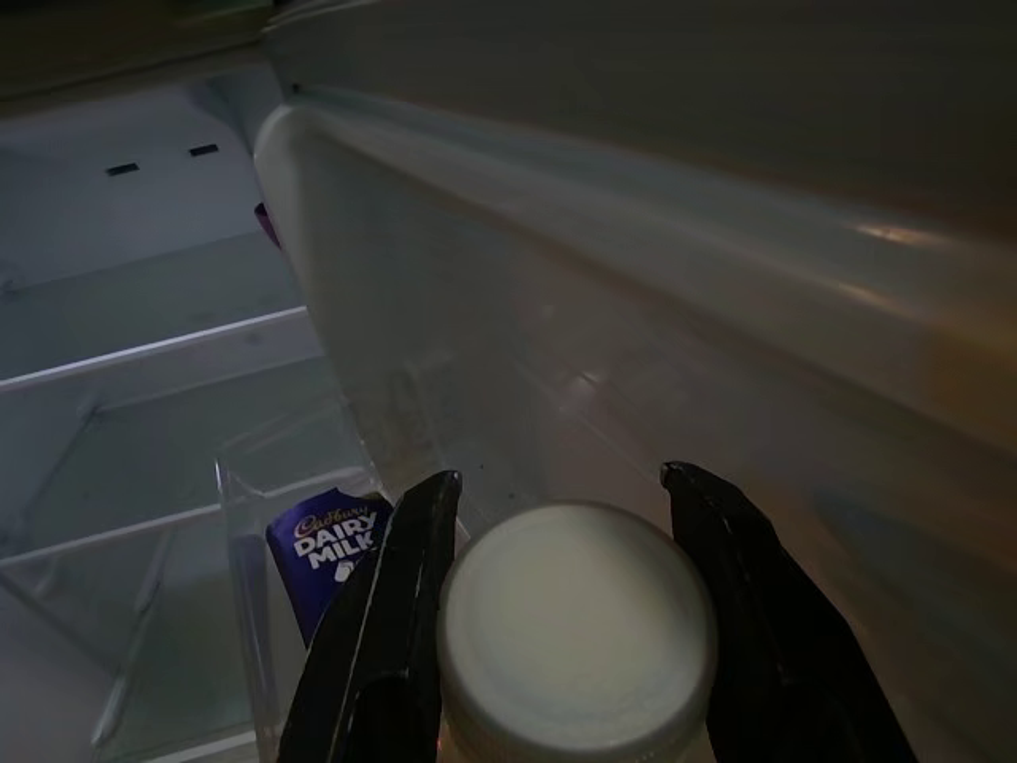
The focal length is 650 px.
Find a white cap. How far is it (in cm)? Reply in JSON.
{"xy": [576, 628], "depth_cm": 7.8}
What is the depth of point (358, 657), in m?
0.069
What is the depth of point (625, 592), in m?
0.080
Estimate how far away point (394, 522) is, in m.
0.089
